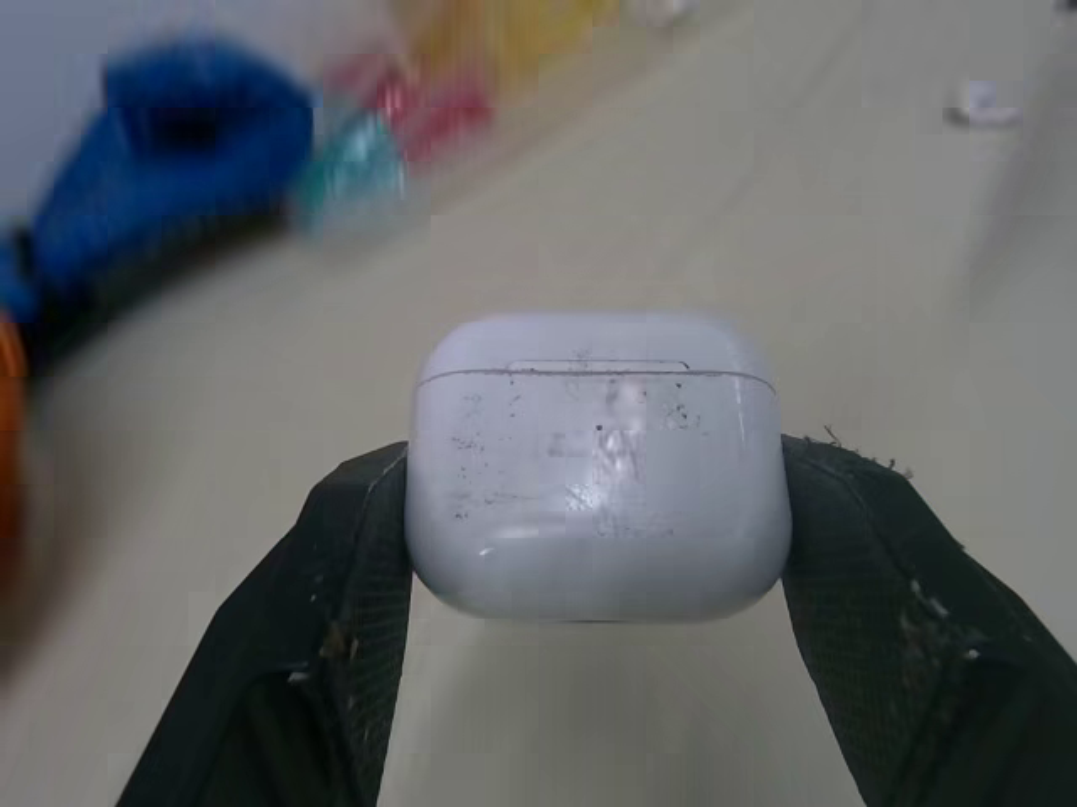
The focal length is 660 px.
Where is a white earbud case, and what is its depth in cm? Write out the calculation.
Pixel: (601, 469)
Edges: (408, 467), (783, 467)
Size in pixels = 783 - 408 = 375 px
Real size: about 4.9 cm
Distance = focal length * real size / size in pixels = 660 * 4.9 / 375 = 8.6 cm
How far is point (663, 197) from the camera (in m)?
0.338
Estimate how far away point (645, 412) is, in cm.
8.6
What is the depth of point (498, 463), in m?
0.083
